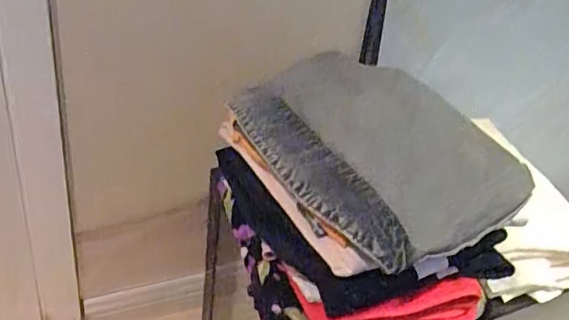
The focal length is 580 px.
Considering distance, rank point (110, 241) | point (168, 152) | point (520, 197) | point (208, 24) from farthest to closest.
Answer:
1. point (110, 241)
2. point (168, 152)
3. point (208, 24)
4. point (520, 197)

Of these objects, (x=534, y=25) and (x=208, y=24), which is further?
(x=534, y=25)

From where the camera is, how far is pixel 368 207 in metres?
0.548

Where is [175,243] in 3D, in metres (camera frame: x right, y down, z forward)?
(-0.204, 0.157, 1.098)

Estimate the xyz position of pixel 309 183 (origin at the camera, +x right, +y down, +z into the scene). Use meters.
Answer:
(0.024, 0.023, 0.567)

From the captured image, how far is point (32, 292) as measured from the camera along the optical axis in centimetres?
106.7

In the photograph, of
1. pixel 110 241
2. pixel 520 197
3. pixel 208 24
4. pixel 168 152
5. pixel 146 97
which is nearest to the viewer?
pixel 520 197

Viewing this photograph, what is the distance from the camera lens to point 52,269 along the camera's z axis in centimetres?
105.3

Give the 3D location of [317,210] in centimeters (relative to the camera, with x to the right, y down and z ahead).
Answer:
(3.1, 4.8, 55.5)

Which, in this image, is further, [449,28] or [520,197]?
[449,28]

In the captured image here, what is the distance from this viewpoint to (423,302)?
58.2cm

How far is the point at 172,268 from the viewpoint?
1.123 metres

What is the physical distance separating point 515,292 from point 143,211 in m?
0.630

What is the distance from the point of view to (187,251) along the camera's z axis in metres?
1.114

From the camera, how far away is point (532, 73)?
1076 mm

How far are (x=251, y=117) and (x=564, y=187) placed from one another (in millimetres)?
1030

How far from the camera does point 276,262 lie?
635 millimetres

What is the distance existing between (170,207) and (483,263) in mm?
595

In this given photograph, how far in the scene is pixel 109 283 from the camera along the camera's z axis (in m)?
1.101

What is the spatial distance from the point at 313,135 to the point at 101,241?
0.599 m

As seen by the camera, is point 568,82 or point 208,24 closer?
point 208,24

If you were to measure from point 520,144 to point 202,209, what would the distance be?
68.0 cm

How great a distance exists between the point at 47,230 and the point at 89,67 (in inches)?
15.28
